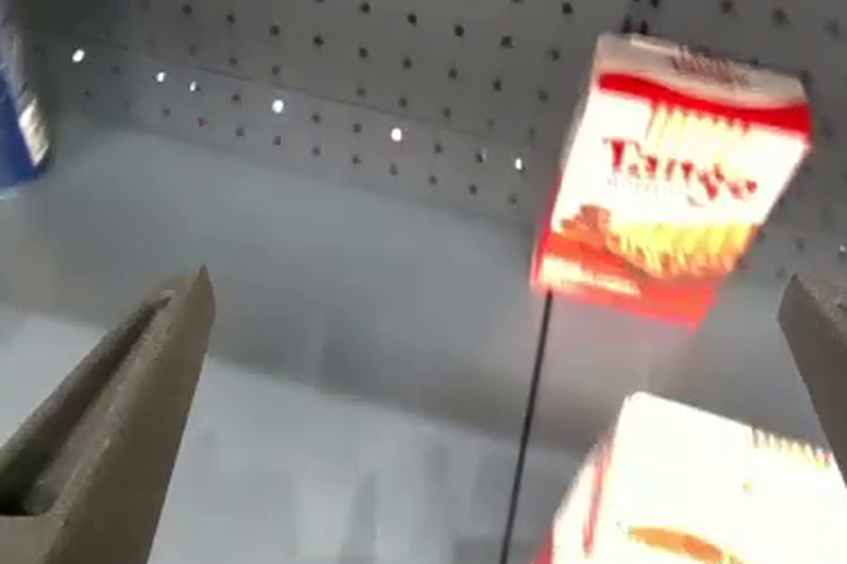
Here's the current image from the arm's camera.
Tell me the width of the orange box near column 687, row 148 in the real world. Measure in cm. Just about 10.9 cm.
So how far away from us is the orange box near column 687, row 148 in this picture? Measure in cm. Estimated at 36.3 cm.
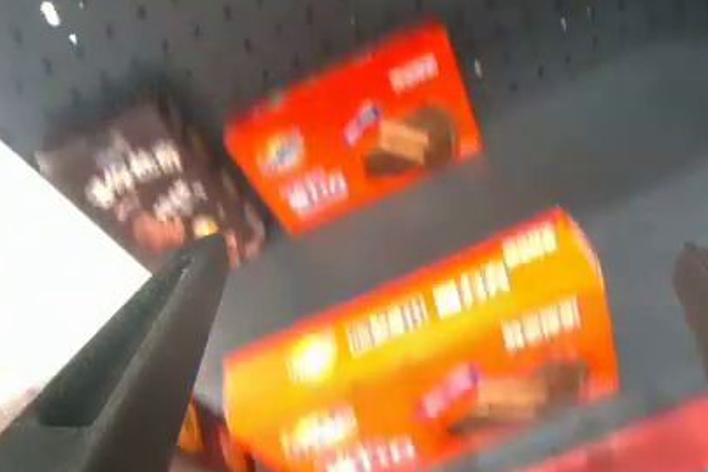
So how far away from us is the orange box near column 344, row 137 in this picture? Measure in cm. Estimated at 40.5 cm.
